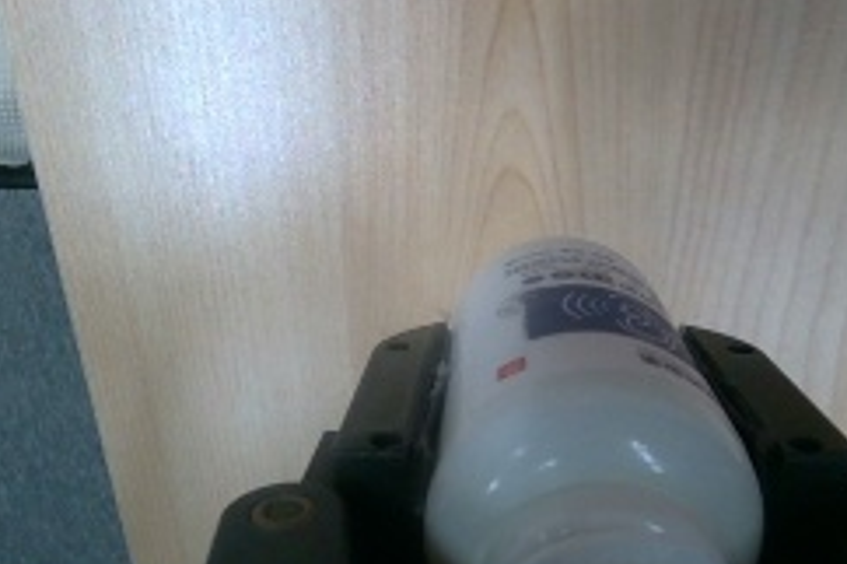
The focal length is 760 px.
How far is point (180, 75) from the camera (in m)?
0.189
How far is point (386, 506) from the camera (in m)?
0.078
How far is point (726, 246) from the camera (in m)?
0.213
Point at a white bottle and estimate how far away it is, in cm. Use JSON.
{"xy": [593, 509], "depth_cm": 6.6}
